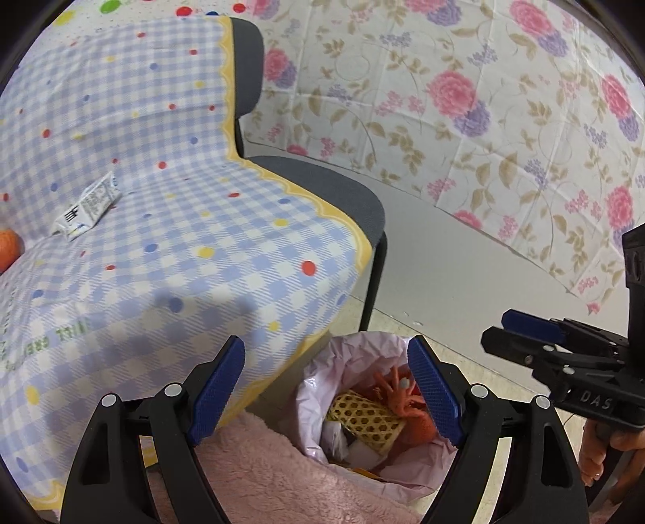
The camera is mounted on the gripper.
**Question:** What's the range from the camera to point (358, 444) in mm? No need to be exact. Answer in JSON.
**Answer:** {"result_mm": 375}

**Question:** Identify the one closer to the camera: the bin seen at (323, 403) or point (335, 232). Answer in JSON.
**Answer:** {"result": "point (335, 232)"}

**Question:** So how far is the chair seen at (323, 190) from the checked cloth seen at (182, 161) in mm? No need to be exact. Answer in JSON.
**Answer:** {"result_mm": 289}

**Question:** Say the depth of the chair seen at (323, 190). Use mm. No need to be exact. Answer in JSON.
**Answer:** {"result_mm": 339}

